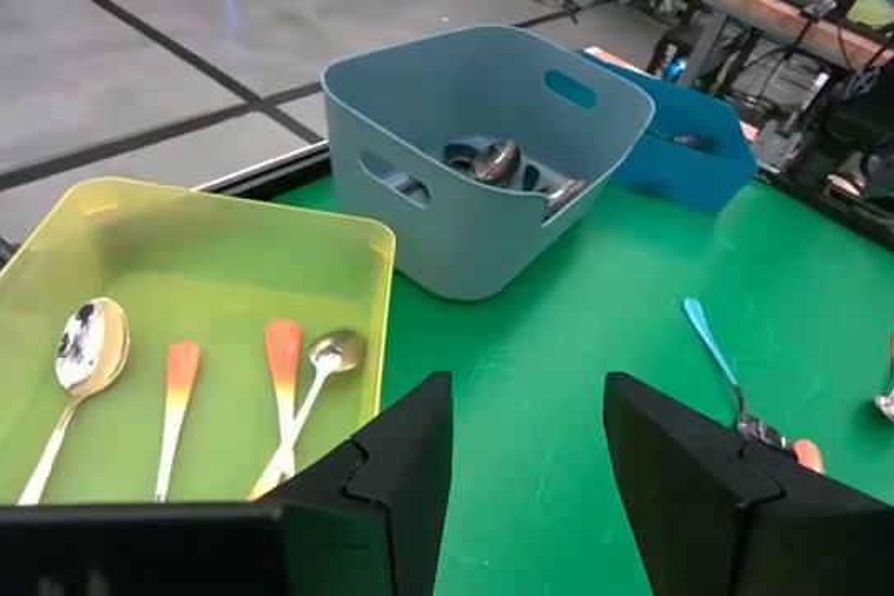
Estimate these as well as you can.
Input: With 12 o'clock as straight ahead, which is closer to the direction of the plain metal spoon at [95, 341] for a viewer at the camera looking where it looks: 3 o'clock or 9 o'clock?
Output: 9 o'clock.
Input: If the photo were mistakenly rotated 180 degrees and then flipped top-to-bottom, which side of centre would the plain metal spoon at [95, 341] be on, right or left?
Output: Right.
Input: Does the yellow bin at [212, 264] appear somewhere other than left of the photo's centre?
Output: No.
